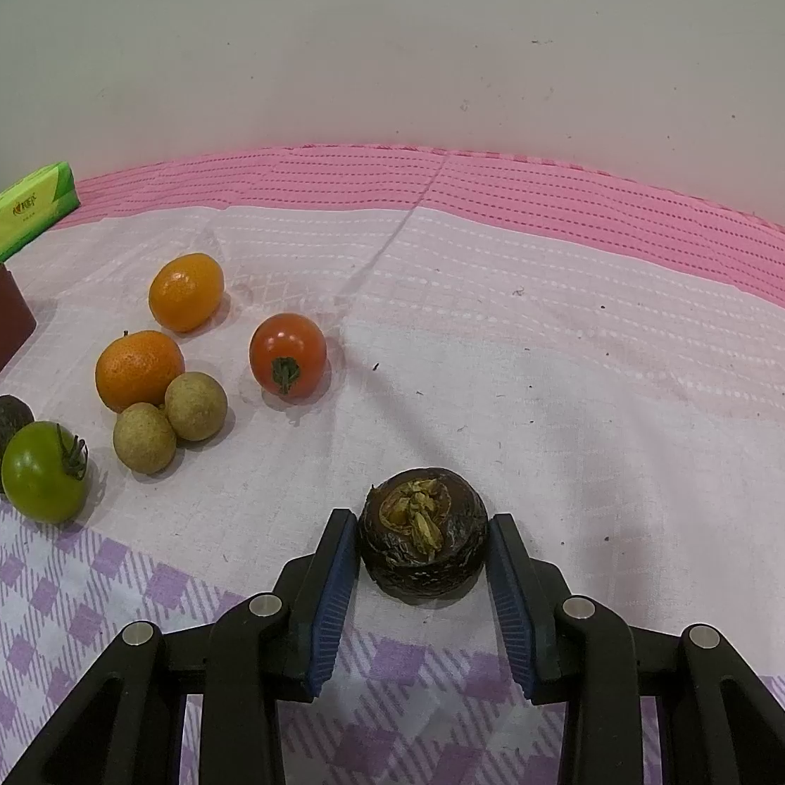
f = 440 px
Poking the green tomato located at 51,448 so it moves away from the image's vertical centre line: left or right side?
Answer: right
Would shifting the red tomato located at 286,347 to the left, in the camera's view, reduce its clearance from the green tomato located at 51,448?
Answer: yes
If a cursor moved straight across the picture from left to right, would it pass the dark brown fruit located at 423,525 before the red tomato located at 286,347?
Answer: no
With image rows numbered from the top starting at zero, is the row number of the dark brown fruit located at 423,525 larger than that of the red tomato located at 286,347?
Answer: yes
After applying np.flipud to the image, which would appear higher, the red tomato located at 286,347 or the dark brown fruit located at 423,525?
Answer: the dark brown fruit
